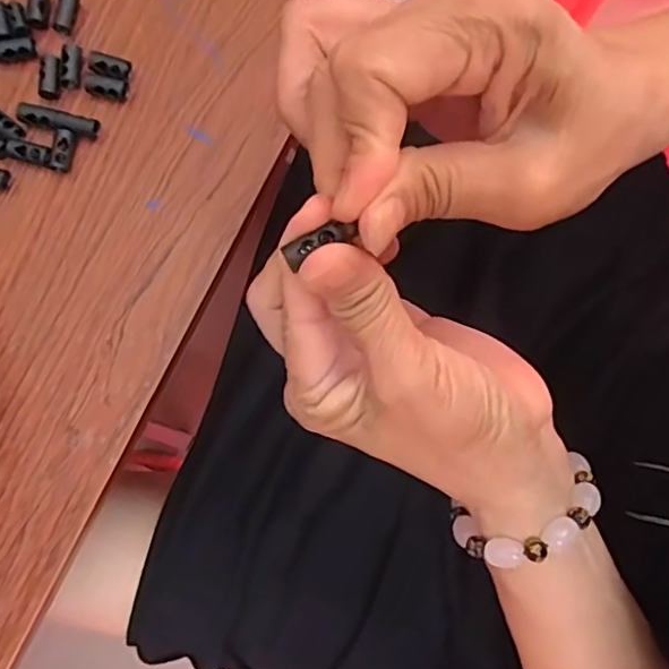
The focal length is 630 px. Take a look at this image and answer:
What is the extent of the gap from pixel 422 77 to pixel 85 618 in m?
0.326

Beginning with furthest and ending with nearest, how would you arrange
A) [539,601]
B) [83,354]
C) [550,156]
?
[83,354], [539,601], [550,156]

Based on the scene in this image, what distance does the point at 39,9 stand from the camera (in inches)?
11.50

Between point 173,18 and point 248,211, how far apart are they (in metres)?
0.102

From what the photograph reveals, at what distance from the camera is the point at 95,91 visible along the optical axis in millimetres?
291

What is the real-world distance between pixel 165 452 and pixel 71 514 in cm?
50.4

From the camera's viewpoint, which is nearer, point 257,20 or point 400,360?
point 400,360

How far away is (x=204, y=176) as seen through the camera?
291 millimetres

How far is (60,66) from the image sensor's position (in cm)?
28.9

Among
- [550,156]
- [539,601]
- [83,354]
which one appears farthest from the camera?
[83,354]

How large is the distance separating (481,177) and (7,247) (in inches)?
8.61

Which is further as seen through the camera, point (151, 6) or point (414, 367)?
point (151, 6)

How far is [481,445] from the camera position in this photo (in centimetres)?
20.8

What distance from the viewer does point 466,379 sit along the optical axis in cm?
20.6

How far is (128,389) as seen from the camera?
0.924ft

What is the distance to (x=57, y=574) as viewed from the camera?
0.272 metres

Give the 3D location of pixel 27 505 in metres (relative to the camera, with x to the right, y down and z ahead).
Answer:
(-0.134, 0.075, 0.275)

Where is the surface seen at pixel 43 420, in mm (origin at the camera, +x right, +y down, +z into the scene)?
(-129, 38, 279)

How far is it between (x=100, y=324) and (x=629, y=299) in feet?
0.989

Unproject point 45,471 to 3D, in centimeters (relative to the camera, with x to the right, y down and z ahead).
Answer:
(-12.7, 6.0, 27.7)

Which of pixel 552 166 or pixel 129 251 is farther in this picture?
pixel 129 251

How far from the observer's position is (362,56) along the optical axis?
0.165 metres

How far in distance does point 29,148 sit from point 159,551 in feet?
0.716
